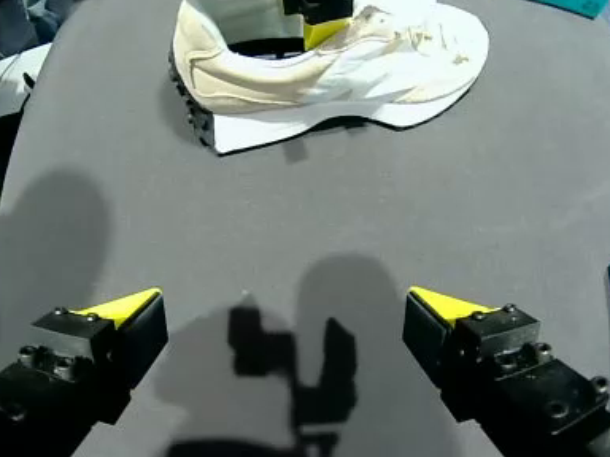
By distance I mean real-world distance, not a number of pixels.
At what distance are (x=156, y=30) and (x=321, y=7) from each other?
24.2cm

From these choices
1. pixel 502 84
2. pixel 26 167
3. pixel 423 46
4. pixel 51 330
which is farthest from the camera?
pixel 502 84

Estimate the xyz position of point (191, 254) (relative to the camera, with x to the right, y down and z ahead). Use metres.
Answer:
(-0.083, 0.021, 0.239)

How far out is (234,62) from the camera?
0.185 m

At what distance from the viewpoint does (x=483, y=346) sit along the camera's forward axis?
0.069 metres

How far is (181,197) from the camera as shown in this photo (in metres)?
0.251

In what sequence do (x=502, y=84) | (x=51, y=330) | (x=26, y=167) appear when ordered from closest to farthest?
(x=51, y=330), (x=26, y=167), (x=502, y=84)

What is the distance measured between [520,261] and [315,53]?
0.234 metres

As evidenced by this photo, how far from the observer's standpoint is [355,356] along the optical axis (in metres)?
0.225

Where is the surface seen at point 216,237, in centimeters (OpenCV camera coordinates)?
(-6.5, 0.7, 24.4)

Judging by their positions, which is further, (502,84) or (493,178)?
(502,84)

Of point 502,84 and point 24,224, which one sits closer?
point 24,224

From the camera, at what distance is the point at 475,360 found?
0.070m

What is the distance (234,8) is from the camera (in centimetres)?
20.4

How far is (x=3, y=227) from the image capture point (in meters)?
0.231

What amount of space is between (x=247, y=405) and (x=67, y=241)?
0.638 feet

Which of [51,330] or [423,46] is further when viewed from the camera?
[423,46]

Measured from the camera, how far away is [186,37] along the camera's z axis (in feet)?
0.560

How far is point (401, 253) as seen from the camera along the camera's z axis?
0.246m

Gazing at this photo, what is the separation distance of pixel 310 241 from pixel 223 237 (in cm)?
6.4

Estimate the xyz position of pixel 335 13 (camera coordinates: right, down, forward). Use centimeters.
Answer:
(2.0, -12.2, 16.5)

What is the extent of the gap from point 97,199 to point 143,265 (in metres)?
0.075

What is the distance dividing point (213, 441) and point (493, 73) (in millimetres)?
430
